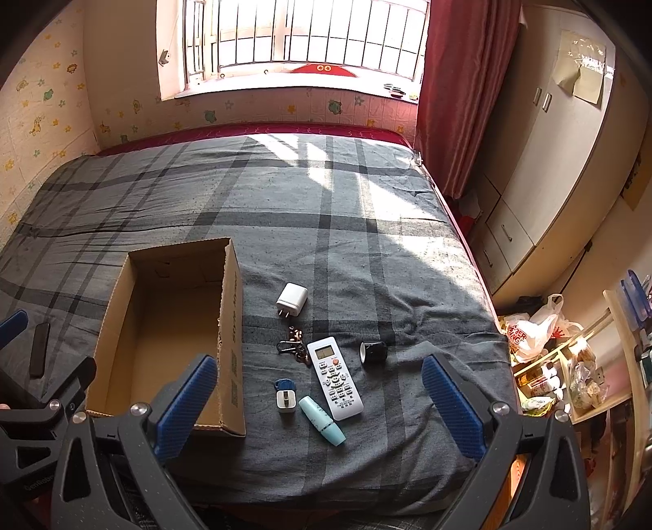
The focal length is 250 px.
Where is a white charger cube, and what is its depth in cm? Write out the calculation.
Position in the image: (293, 297)
Edge pixels: (283, 315), (299, 285)
Size in the image = √((299 − 283)² + (315 − 285)²) = 34 px
True size ≈ 6.1 cm
Depth = focal length × true size / size in the image = 250 × 6.1 / 34 = 44.9 cm
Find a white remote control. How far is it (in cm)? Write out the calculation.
Position in the image: (340, 392)
Edge pixels: (321, 383), (349, 372)
Size in the image = √((349 − 321)² + (383 − 372)²) = 30 px
True size ≈ 4.5 cm
Depth = focal length × true size / size in the image = 250 × 4.5 / 30 = 37.5 cm
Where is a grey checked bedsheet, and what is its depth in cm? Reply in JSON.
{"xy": [342, 217], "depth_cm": 61.3}
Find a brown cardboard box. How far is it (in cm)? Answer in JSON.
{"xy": [175, 304], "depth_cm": 43.0}
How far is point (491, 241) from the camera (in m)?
1.118
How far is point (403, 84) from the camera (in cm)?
127.9
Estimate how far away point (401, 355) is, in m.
0.394
